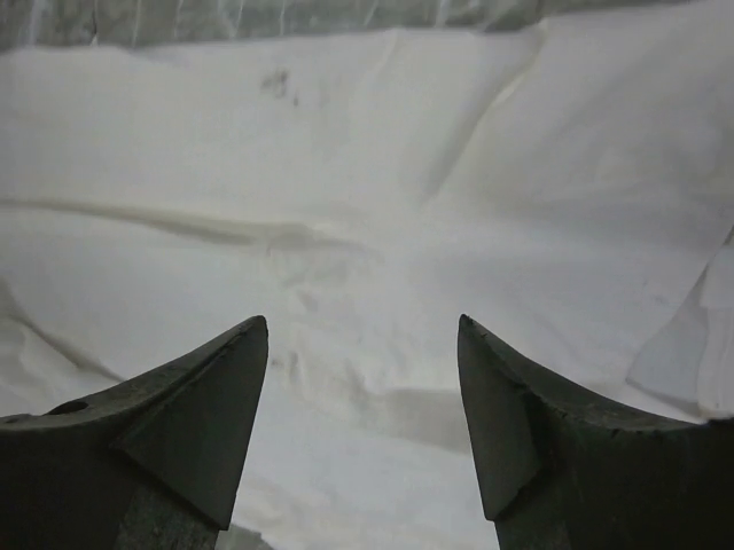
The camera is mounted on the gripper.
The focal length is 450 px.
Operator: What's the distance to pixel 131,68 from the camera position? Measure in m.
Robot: 0.254
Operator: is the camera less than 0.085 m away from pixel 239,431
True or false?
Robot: False.
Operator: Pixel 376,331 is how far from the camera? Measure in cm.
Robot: 26.6
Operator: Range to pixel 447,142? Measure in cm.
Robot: 22.1
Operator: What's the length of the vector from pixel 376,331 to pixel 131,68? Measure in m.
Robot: 0.207
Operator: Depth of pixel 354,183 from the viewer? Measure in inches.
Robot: 9.5
